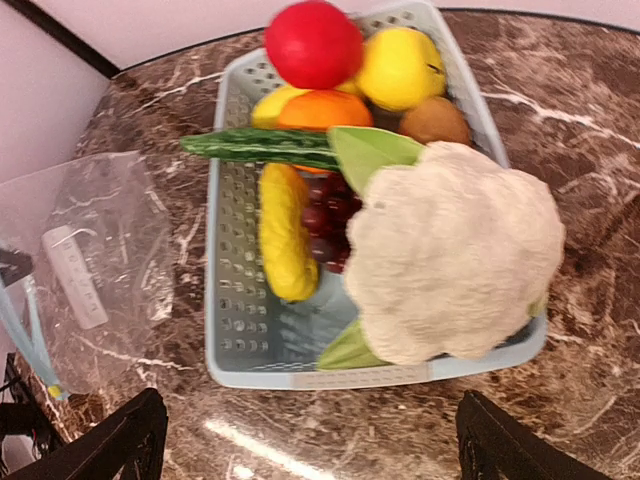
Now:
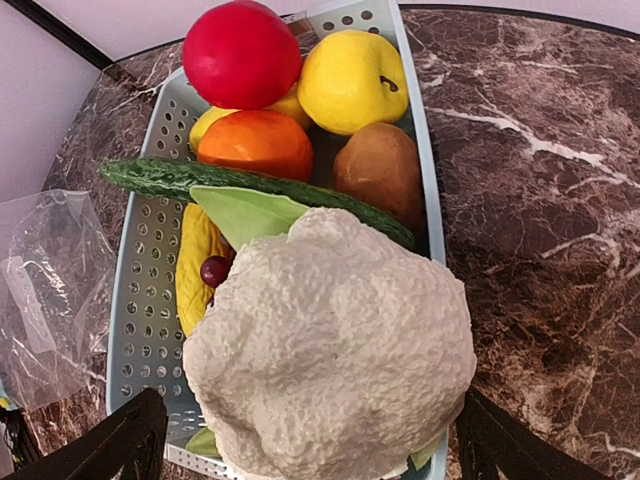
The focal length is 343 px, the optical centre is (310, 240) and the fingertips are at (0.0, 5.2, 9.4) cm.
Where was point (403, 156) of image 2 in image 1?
[459, 119]
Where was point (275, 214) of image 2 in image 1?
[388, 155]
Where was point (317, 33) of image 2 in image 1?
[368, 30]
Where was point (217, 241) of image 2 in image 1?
[302, 198]
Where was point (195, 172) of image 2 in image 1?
[291, 135]
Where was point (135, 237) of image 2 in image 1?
[222, 200]
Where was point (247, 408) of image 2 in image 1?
[438, 266]
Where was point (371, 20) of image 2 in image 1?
[411, 19]
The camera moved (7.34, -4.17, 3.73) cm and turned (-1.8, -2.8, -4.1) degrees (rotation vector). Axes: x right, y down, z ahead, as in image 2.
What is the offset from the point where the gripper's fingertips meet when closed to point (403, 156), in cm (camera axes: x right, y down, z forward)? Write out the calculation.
In image 1: (459, 119)
Lens distortion: too large to triangulate
Depth by eye ≈ 17.6 cm
Right of the camera ≈ 5.0 cm
Down from the camera ≈ -4.5 cm
Offset = (right, down, depth) - fingertips = (5.0, -4.5, 17.6) - (0.0, 5.2, 9.4) = (5.0, -9.7, 8.2) cm
Would closing now pinch that exact spot? no
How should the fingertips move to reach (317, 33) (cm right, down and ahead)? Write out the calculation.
In image 1: (368, 30)
Lens distortion: too large to triangulate
Depth by eye ≈ 21.7 cm
Right of the camera ≈ 0.5 cm
Down from the camera ≈ -15.0 cm
Offset = (right, down, depth) - fingertips = (0.5, -15.0, 21.7) - (0.0, 5.2, 9.4) = (0.5, -20.2, 12.3) cm
Would closing now pinch that exact spot? no
